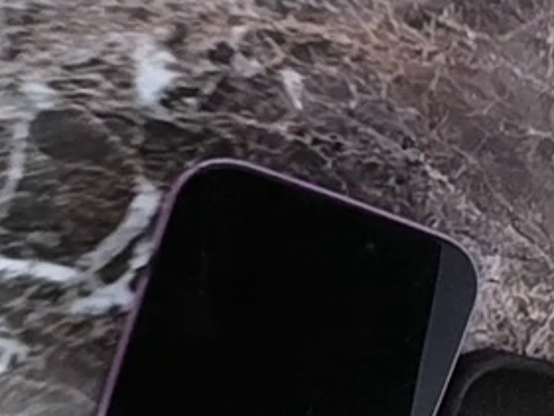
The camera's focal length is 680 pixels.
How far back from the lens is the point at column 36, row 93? 5.4 in
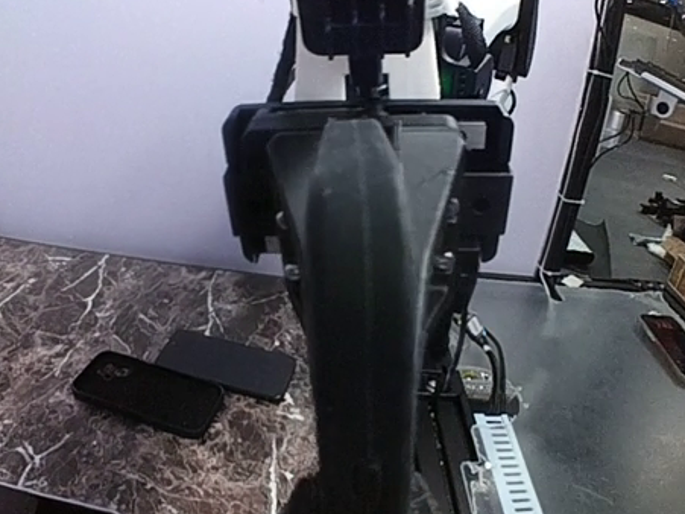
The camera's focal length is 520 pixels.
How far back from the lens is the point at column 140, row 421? 18.2 in
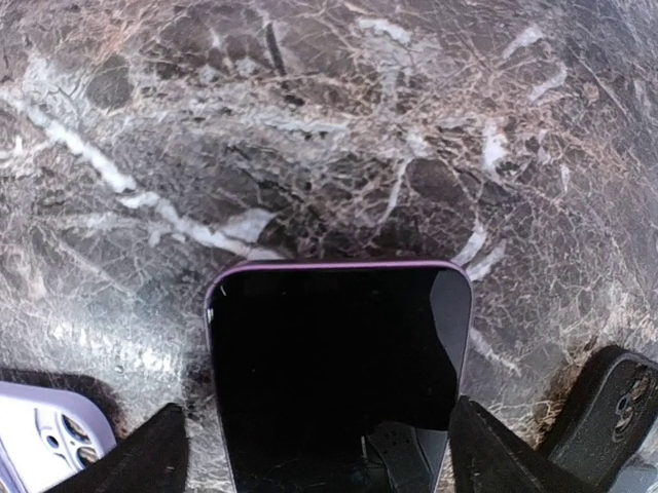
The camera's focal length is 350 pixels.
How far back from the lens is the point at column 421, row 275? 3.7 in
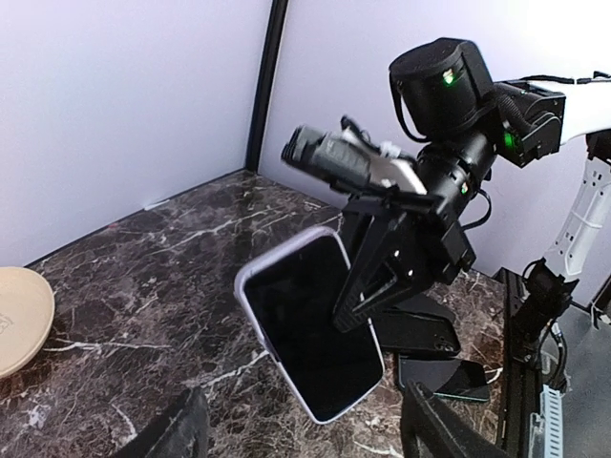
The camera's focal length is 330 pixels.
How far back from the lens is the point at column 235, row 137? 32.8 in
